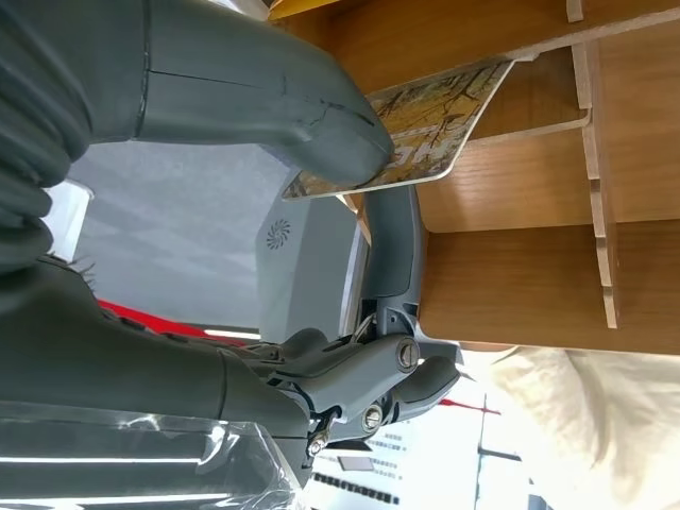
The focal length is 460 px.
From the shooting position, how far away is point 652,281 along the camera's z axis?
0.656ft

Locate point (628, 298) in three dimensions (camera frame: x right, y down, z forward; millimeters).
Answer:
(132, 20, 202)

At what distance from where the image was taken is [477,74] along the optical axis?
0.458 feet

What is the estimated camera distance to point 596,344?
201 millimetres

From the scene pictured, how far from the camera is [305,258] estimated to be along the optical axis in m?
1.075

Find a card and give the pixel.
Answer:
(422, 121)

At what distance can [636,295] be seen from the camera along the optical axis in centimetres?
20.1

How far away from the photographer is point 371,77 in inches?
6.56

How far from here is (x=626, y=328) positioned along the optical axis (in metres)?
0.197

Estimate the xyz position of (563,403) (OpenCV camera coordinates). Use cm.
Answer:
(30.2, 20.0, 59.8)

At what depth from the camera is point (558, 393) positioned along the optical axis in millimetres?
600
